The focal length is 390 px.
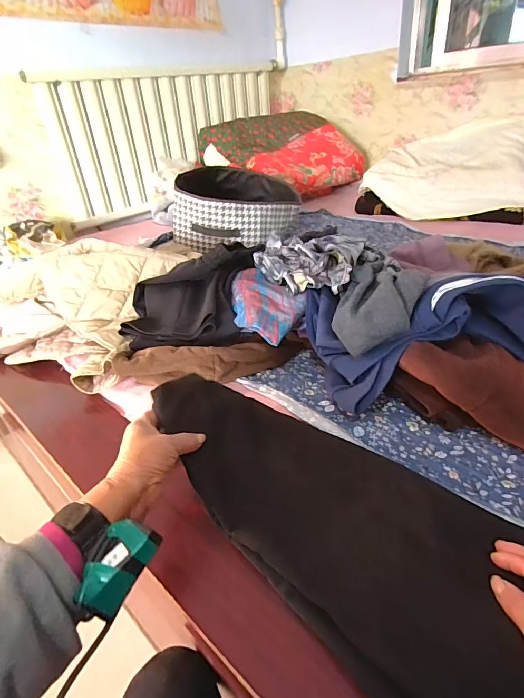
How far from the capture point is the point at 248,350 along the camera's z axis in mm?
667

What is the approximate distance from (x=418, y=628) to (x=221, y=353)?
441mm

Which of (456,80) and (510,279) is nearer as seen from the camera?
(510,279)

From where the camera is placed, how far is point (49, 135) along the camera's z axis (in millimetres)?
1371

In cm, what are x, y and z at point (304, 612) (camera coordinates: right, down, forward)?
(4.0, 24.8, 37.1)

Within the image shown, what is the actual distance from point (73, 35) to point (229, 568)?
5.499 feet

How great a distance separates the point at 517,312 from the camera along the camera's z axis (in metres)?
0.577

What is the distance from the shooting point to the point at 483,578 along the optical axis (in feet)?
1.193

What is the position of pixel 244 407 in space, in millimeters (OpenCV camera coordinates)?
(-24, 79, 532)

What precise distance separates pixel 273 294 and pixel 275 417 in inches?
9.87

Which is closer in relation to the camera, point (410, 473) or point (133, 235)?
point (410, 473)

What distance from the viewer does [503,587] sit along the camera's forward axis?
0.349m

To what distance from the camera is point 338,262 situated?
69.7cm

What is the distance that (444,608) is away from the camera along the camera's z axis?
0.341 metres

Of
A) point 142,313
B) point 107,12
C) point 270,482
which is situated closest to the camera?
point 270,482

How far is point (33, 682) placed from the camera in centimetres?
27.1

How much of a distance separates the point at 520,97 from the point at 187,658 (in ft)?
6.268

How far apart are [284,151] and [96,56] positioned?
2.500 feet

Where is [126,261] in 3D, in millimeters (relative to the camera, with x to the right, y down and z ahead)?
(-294, -190, 856)

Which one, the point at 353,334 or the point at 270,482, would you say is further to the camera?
the point at 353,334

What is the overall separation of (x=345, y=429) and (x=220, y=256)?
398 millimetres

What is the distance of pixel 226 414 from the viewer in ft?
1.677

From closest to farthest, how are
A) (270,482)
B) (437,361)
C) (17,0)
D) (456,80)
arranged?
1. (270,482)
2. (437,361)
3. (17,0)
4. (456,80)
